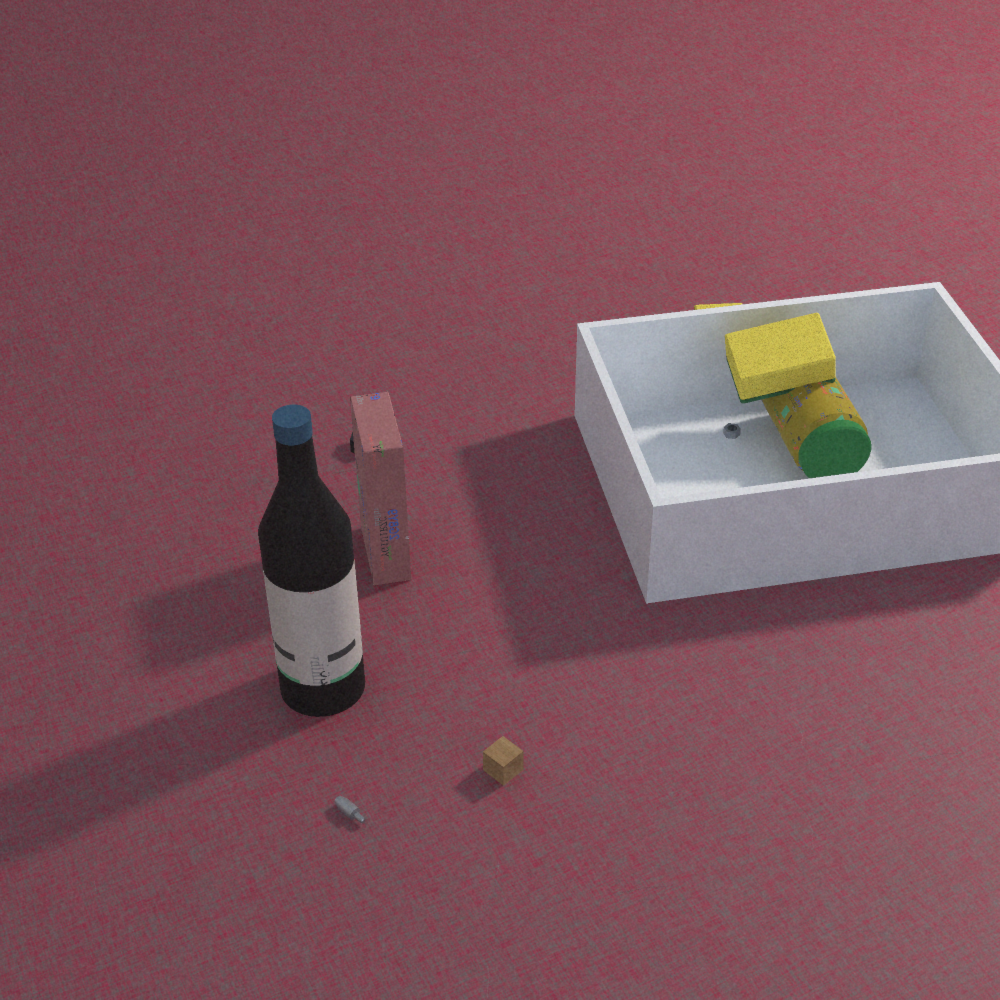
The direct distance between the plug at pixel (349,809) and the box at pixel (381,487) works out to 0.30 m.
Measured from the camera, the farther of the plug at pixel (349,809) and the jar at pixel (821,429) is the jar.
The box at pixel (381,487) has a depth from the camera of 1.42 m.
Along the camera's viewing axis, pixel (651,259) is 1.94 m out.
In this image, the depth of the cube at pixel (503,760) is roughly 1.30 m.
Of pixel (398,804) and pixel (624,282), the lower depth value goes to pixel (398,804).
